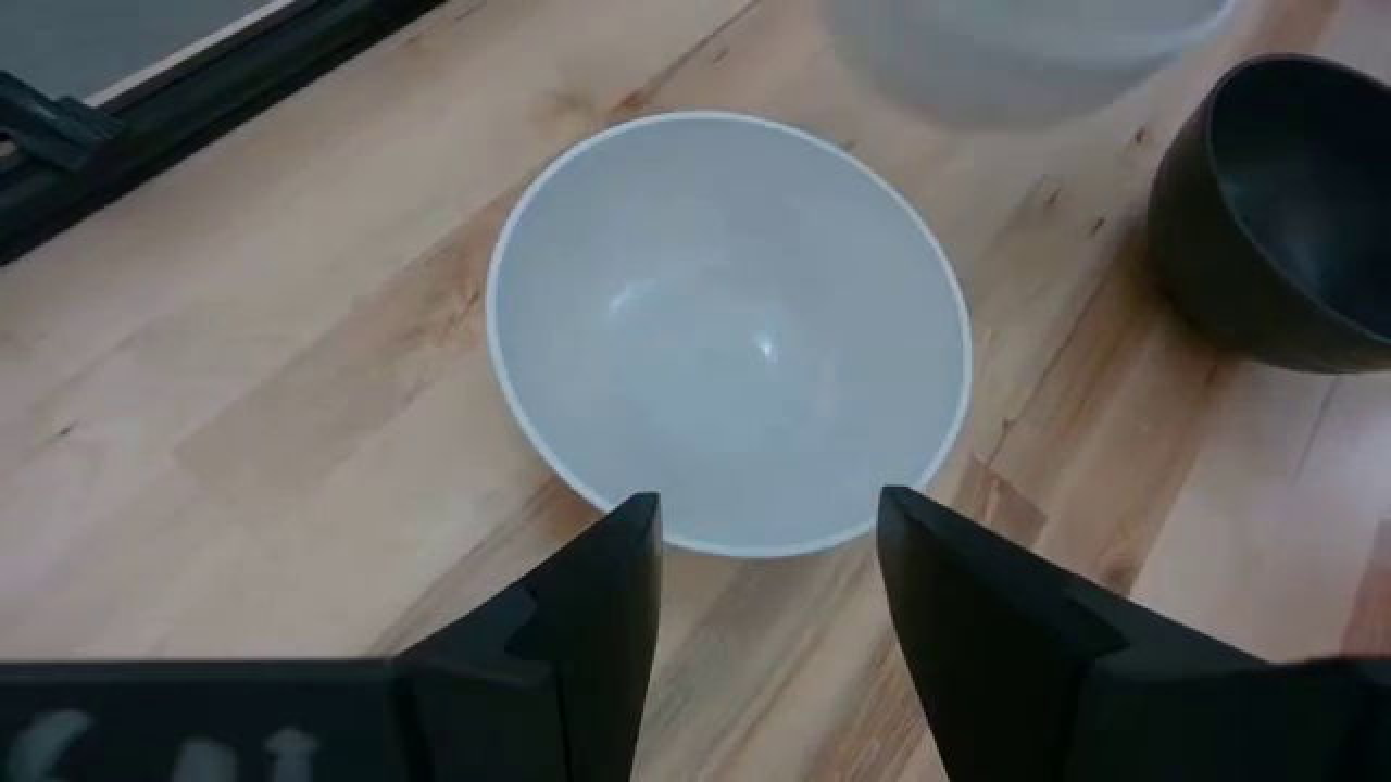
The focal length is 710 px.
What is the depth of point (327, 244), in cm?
27.4
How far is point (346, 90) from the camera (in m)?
0.301
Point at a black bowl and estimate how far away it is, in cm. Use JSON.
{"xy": [1272, 183], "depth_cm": 34.4}
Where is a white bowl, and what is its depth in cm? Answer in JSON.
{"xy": [731, 329], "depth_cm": 28.3}
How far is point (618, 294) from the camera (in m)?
0.275
